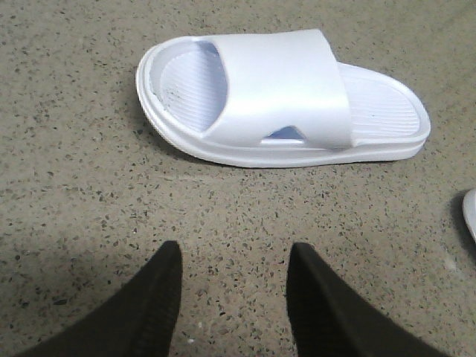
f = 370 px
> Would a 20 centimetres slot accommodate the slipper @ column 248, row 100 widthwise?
Yep
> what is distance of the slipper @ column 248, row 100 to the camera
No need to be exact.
Roughly 21 centimetres
